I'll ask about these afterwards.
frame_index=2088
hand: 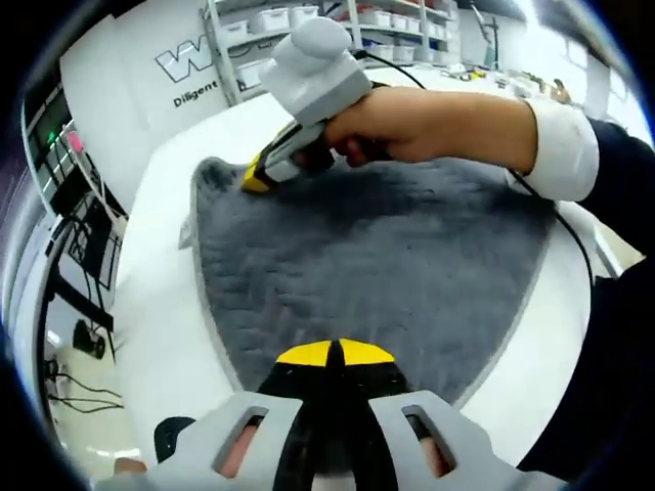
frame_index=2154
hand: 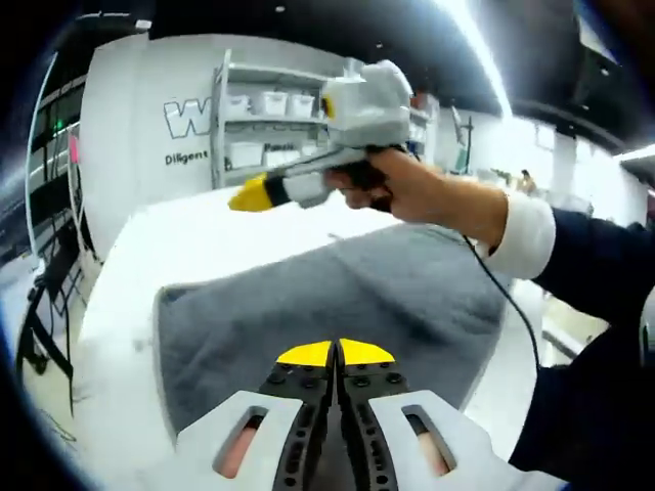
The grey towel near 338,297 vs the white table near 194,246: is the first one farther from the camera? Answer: nope
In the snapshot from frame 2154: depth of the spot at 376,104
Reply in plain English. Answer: 14.8 cm.
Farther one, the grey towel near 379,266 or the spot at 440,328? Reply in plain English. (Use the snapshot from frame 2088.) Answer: Looks like the grey towel near 379,266.
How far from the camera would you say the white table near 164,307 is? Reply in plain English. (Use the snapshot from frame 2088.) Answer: About 15.3 cm.
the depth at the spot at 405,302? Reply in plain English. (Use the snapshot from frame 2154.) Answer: 27.2 cm.
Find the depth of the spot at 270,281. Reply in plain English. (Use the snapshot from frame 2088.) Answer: I'd estimate 15.2 cm.
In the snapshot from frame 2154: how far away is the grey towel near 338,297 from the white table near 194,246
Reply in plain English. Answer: Best guess: 32.0 cm.
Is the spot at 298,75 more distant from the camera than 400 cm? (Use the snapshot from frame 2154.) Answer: nope
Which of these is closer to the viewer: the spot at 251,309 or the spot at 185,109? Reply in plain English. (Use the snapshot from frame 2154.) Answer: That's the spot at 251,309.
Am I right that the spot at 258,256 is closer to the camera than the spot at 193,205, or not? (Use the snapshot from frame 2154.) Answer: yep
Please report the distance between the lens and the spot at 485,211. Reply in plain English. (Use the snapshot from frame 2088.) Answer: Roughly 16.3 cm from the viewpoint.
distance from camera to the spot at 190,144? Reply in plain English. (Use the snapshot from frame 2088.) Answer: 48.4 cm.
